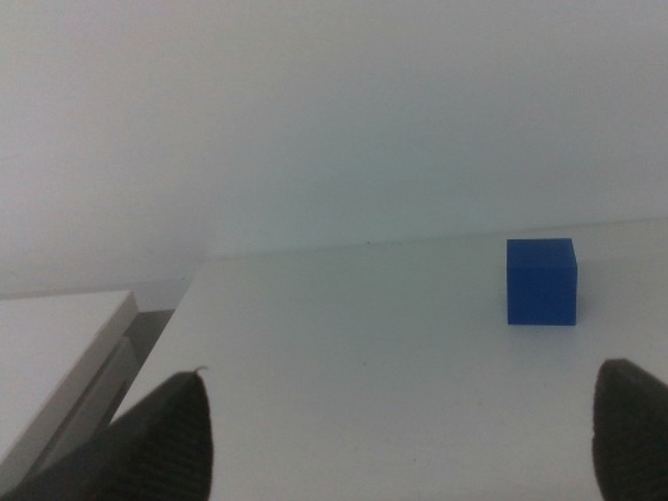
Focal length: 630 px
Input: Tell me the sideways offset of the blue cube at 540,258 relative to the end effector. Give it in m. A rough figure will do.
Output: Right: 0.12 m
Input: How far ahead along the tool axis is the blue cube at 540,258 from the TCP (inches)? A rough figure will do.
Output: 13 in
